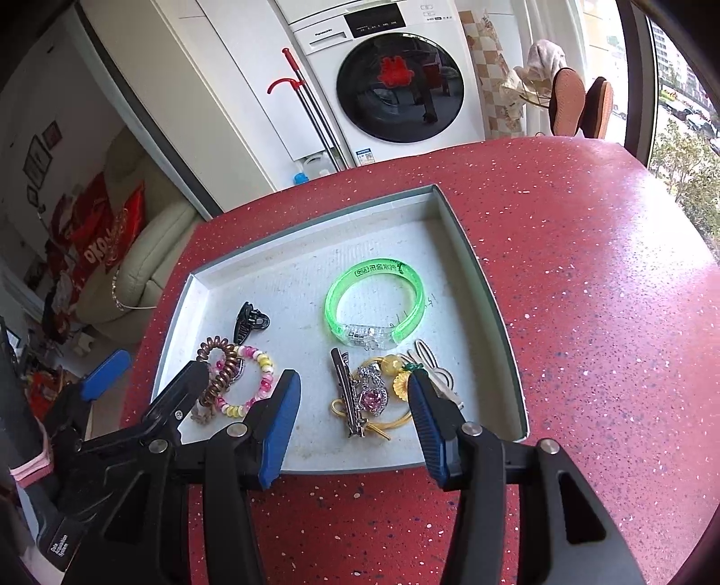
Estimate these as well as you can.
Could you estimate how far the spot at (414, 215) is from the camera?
Its depth is about 24.5 centimetres.
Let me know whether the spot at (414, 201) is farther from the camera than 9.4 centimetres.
yes
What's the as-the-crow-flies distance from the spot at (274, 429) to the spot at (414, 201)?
Close to 22.0 centimetres.
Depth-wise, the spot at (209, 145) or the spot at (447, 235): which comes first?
The spot at (447, 235) is closer to the camera.
